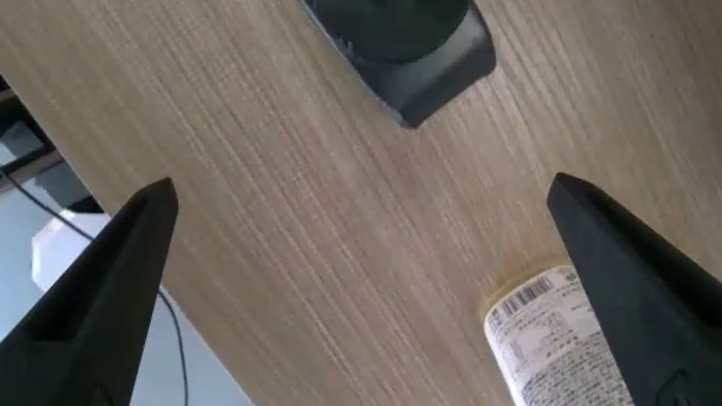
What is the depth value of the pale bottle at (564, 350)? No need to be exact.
It's 17 centimeters away.
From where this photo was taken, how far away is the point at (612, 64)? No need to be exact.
It's roughly 22 centimeters from the lens.
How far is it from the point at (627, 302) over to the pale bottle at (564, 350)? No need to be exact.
Best guess: 9 centimeters.
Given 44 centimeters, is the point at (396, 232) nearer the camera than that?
yep
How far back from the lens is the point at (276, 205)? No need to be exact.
Looks like 23 centimeters.
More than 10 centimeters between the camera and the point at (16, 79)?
yep
